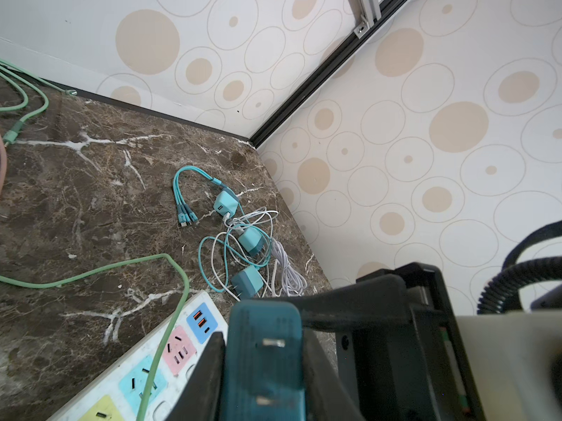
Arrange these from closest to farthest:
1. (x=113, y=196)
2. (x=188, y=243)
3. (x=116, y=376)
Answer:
(x=116, y=376) → (x=113, y=196) → (x=188, y=243)

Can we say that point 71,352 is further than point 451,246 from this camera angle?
No

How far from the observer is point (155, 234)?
322mm

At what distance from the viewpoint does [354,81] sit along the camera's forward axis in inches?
26.44

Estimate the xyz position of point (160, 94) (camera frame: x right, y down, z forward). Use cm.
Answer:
(-25.4, -22.7, 47.2)

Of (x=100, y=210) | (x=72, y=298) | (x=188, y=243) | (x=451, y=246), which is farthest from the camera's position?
(x=451, y=246)

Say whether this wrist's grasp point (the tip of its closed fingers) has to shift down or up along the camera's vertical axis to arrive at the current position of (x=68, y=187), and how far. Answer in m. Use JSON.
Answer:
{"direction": "up", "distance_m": 0.076}

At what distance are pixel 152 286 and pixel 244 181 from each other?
0.35 meters

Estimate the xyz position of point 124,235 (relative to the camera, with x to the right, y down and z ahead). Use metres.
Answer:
(-0.202, 0.031, 0.286)

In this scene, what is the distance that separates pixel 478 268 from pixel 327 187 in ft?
1.29

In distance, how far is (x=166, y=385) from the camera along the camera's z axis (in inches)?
8.65

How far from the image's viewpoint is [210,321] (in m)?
0.29

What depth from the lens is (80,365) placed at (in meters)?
0.20

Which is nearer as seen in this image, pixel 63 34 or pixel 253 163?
pixel 63 34

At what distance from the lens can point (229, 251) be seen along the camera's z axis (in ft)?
1.39

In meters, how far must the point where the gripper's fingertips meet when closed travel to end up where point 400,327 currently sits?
0.07

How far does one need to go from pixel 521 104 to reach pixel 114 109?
0.79 meters

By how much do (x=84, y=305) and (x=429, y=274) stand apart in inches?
11.66

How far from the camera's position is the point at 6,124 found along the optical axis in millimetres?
241

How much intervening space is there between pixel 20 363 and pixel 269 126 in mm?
727

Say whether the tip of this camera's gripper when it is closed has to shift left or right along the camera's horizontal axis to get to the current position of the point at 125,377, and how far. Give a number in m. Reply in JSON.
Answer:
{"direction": "left", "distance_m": 0.130}

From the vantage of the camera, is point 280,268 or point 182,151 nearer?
point 182,151

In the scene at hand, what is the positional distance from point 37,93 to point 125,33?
0.15 m

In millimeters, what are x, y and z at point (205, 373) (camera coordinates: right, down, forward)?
(-23, 45, 68)

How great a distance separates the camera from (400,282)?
12.0cm

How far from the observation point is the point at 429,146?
1.988 feet

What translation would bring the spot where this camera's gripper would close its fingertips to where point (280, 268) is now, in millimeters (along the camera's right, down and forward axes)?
(5, 70, 428)
